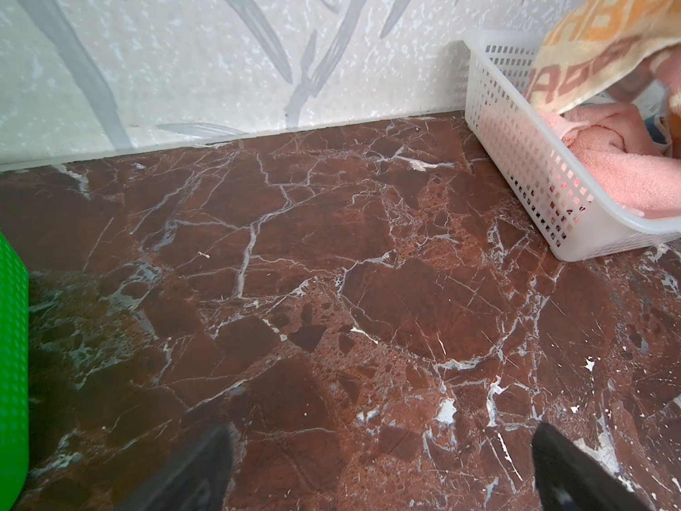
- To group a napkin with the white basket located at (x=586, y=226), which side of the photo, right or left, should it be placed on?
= right
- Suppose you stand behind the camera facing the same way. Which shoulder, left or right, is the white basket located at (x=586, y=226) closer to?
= right
